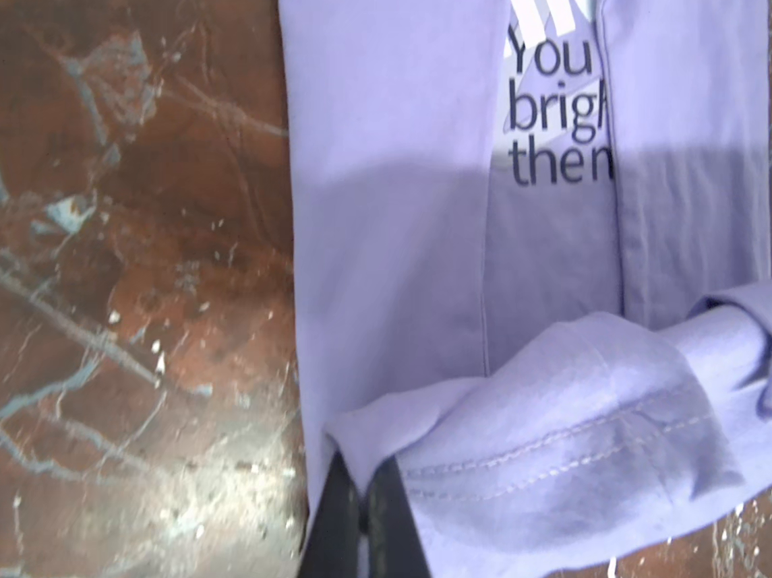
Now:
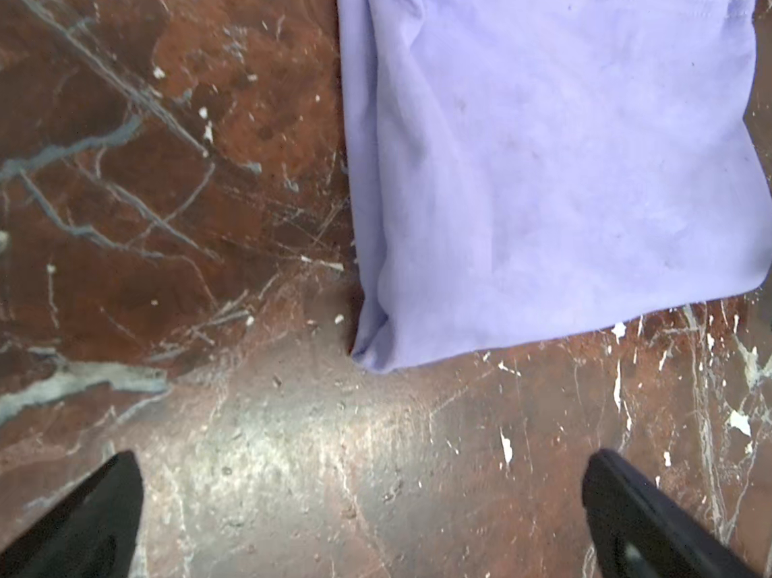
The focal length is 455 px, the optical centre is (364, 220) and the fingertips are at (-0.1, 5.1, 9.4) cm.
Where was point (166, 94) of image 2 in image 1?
[121, 335]
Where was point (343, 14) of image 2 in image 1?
[296, 233]
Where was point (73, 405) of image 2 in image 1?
out of view
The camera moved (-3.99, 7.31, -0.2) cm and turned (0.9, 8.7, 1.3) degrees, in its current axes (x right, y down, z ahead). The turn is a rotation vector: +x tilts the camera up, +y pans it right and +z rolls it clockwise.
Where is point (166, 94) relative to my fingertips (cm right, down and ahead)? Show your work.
Same point in image 1: (121, 335)
Lens distortion: small
Corrected for the turn = (121, 335) rotated by (-0.9, -8.7, -1.3) degrees = (25, 362)
Disparity in y = 362 - 94 = 268 px
Pixels from centre = 362 - 220 = 142 px
Depth = (focal length * move down - pixels from centre * move ahead) / disparity = (455 * 7.31 - 142 * (-0.2)) / 268 = (3326.05 - (-28.4)) / 268 = 3354.45 / 268 = 12.5 cm
Right of the camera: about -5.4 cm
Down from the camera: about -3.2 cm
Offset = (right, down, depth) - fingertips = (-5.4, -3.2, 12.5) - (-0.1, 5.1, 9.4) = (-5.3, -8.3, 3.1) cm
Between the fingers? no
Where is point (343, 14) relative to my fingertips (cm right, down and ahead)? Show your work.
Same point in image 1: (296, 233)
Lens distortion: small
Corrected for the turn = (296, 233) rotated by (-0.9, -8.7, -1.3) degrees = (224, 243)
Disparity in y = 243 - 14 = 229 px
Pixels from centre = 243 - 220 = 23 px
Depth = (focal length * move down - pixels from centre * move ahead) / disparity = (455 * 7.31 - 23 * (-0.2)) / 229 = (3326.05 - (-4.6)) / 229 = 3330.65 / 229 = 14.5 cm
Right of the camera: about -0.7 cm
Down from the camera: about -6.1 cm
Offset = (right, down, depth) - fingertips = (-0.7, -6.1, 14.5) - (-0.1, 5.1, 9.4) = (-0.6, -11.2, 5.1) cm
Between the fingers? no
